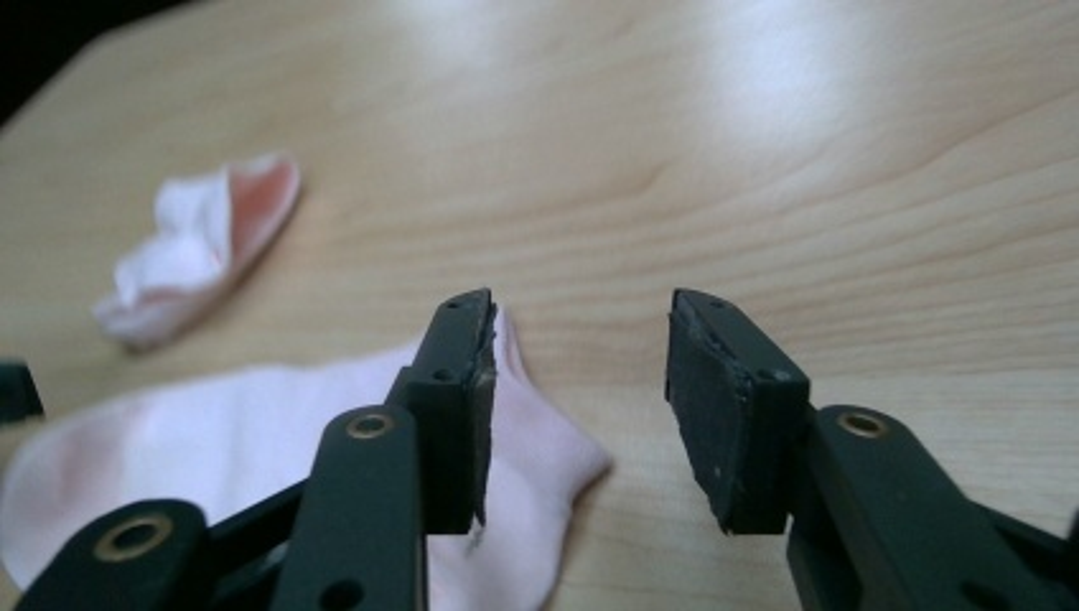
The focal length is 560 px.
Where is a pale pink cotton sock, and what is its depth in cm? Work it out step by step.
Position in the image: (222, 210)
Endpoints: (113, 335), (264, 156)
Size in pixels = sqrt((264 - 113)^2 + (335 - 156)^2) = 234 px
Real size: about 9.6 cm
Depth = focal length * real size / size in pixels = 560 * 9.6 / 234 = 23.0 cm
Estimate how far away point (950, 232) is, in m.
0.140
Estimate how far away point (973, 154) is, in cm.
15.1
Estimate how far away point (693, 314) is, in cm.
9.2
